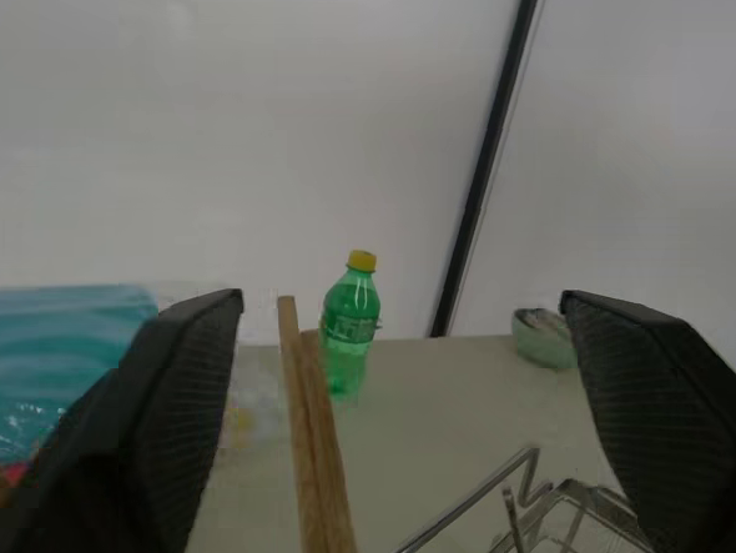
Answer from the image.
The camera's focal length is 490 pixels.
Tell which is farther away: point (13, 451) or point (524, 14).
Farther: point (524, 14)
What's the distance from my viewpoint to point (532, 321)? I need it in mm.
798 millimeters from the camera.
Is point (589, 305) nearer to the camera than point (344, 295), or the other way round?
It's point (589, 305).
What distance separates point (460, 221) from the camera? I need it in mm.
The camera is 1012 millimeters from point (460, 221).
